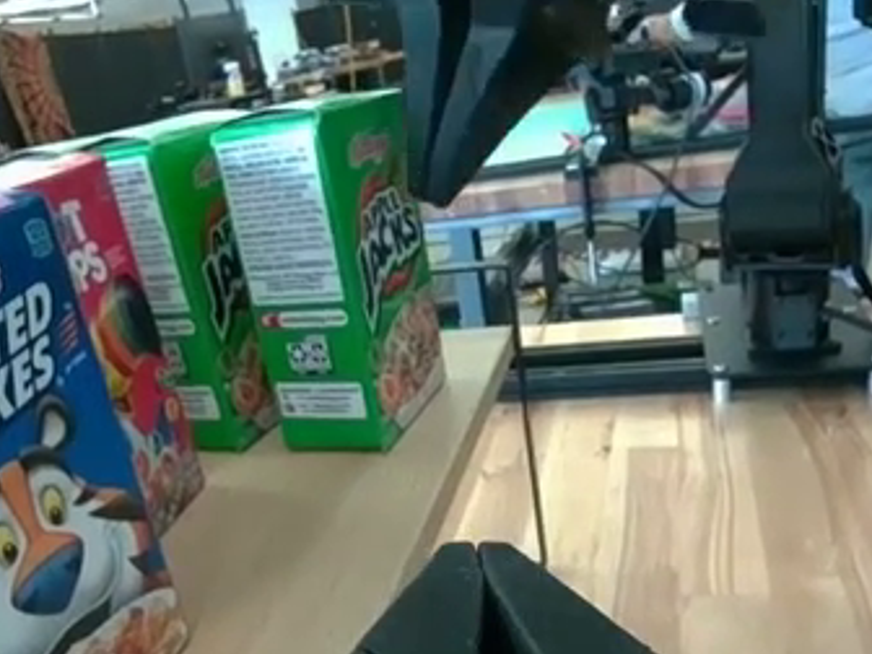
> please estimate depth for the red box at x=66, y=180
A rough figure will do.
246 millimeters
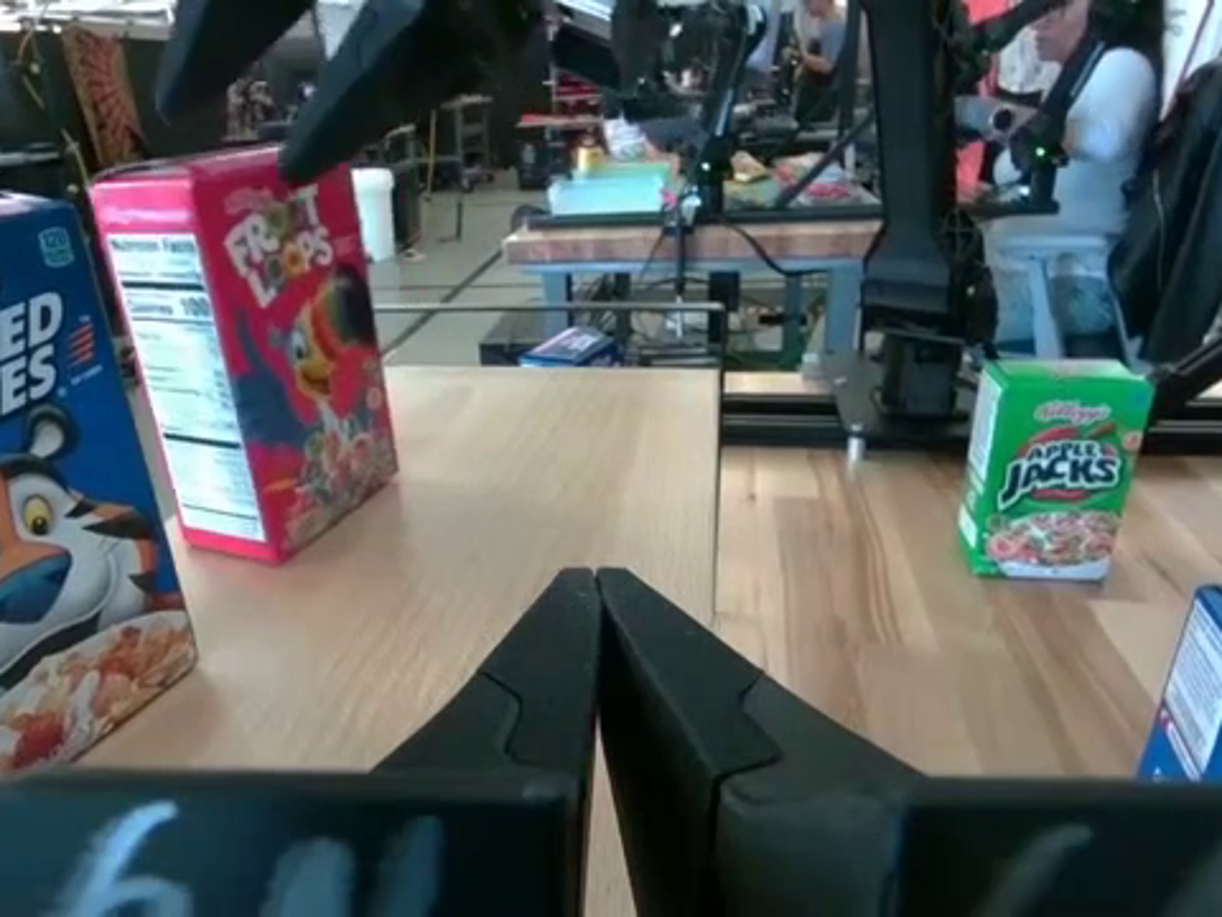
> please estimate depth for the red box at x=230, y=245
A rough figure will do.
240 millimeters
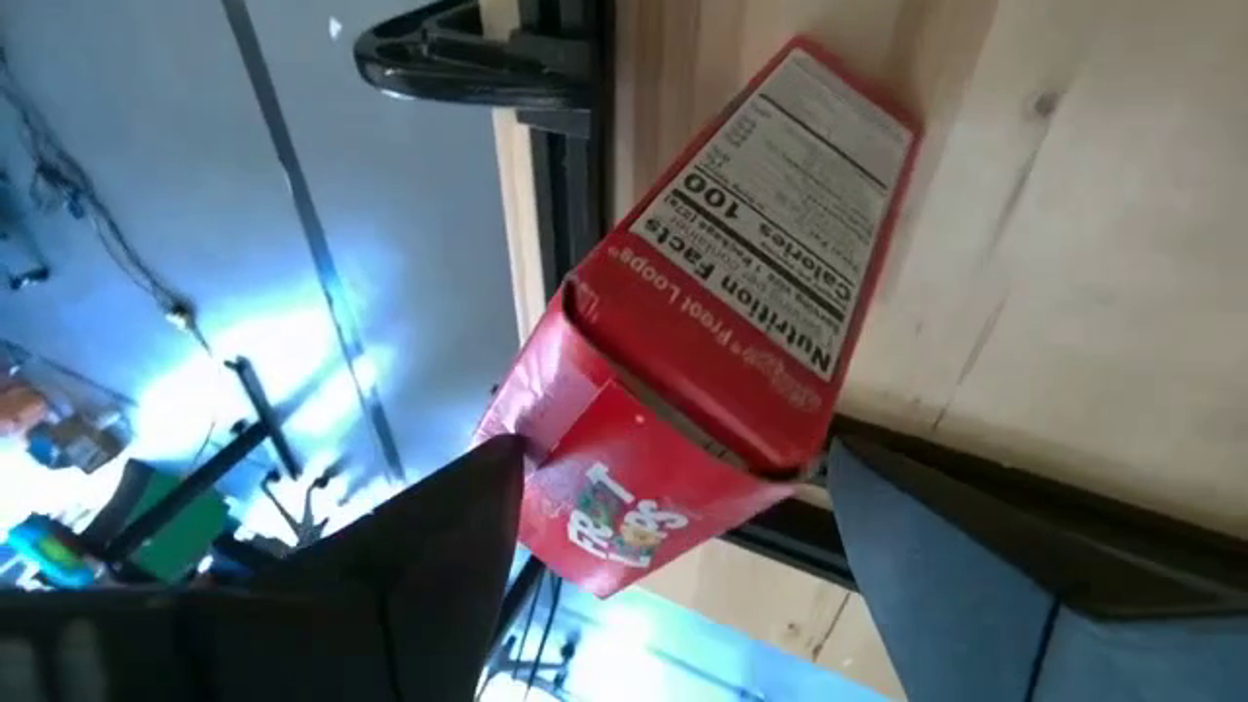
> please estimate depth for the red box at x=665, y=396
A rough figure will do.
84 millimeters
